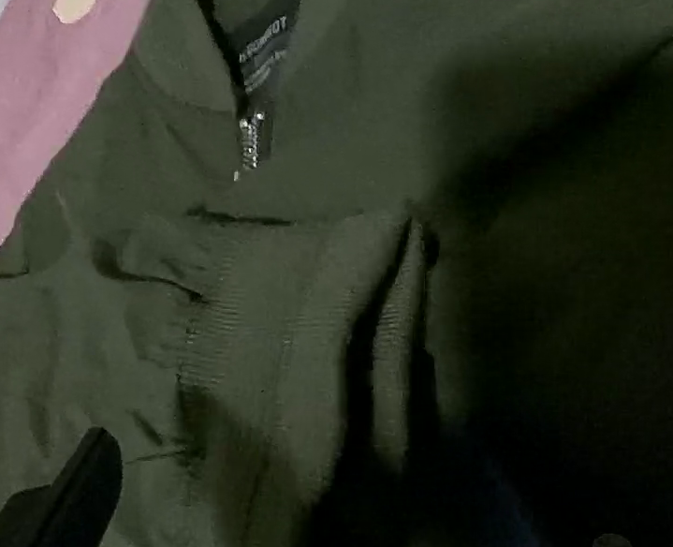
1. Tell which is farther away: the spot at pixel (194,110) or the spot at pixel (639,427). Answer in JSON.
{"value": "spot at pixel (194,110)"}
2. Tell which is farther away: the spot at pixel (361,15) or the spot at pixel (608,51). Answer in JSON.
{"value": "spot at pixel (361,15)"}
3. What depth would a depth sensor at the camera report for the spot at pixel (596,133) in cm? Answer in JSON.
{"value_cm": 10.3}
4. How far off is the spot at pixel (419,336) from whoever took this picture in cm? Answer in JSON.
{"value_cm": 11.7}
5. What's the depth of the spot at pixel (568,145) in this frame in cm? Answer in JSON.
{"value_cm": 10.6}
